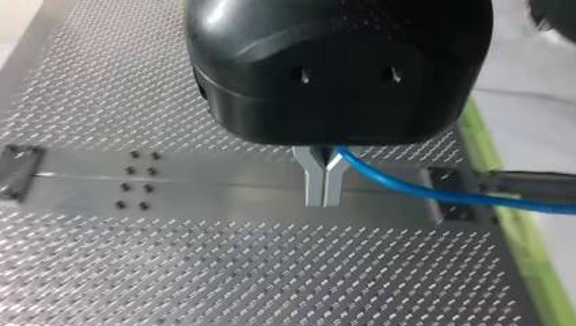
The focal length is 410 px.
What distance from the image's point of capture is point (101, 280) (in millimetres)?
493

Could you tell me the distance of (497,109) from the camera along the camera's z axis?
2.530 feet

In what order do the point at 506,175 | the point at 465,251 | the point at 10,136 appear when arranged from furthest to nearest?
the point at 506,175 → the point at 10,136 → the point at 465,251

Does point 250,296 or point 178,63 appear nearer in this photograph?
point 250,296

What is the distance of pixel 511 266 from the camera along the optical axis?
22.22 inches

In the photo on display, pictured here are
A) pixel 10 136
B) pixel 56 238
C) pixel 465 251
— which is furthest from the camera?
pixel 10 136

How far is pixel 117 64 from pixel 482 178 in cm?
65.0

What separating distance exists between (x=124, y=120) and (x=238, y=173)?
0.685ft

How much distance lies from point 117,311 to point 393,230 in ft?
1.200

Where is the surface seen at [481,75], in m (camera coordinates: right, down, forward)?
(0.380, -0.202, 0.834)

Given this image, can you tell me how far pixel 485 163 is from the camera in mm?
678

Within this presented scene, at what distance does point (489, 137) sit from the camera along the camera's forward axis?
718 millimetres

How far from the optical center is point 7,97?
26.00 inches

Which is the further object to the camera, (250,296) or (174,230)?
(174,230)

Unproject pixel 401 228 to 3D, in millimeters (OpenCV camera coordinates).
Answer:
(153, 75, 583)

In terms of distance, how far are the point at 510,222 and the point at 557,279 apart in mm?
95

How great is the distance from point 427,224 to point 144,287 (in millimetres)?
387

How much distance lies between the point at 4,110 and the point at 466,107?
776 millimetres

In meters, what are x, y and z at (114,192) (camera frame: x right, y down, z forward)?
(-0.245, 0.023, 0.572)

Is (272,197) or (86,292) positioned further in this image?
(272,197)

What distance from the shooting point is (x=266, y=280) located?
20.22 inches

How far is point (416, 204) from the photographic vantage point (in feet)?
2.007

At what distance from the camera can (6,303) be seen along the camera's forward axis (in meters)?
0.466
